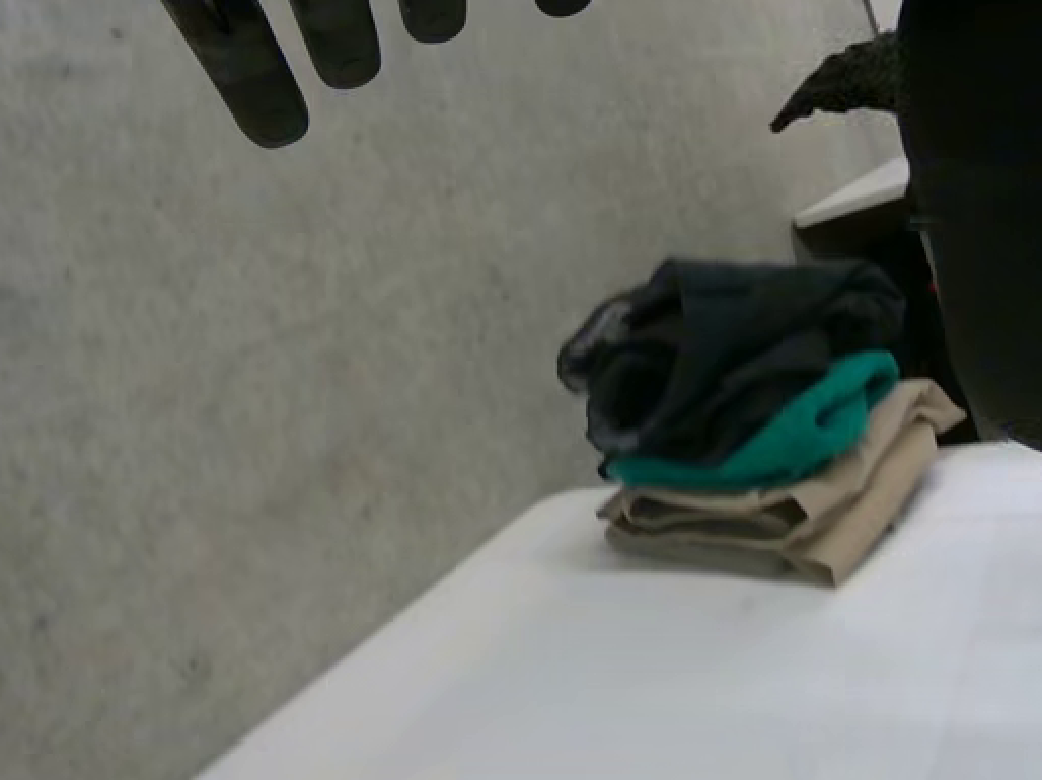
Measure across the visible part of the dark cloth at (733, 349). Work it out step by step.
True size ≈ 13.1 cm
Opposite edges: (672, 261), (776, 411)
Size in the image = √((776 − 672)² + (411 − 261)²) = 183 px
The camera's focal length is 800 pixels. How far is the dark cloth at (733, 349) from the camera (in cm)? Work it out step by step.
Distance from the camera = focal length × true size / size in the image = 800 × 13.1 / 183 = 57.3 cm
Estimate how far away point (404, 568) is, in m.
0.808
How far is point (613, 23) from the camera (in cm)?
132.5
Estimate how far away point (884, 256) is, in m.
1.791
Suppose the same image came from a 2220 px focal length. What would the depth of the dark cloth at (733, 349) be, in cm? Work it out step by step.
Distance from the camera = focal length × true size / size in the image = 2220 × 13.1 / 183 = 158.9 cm
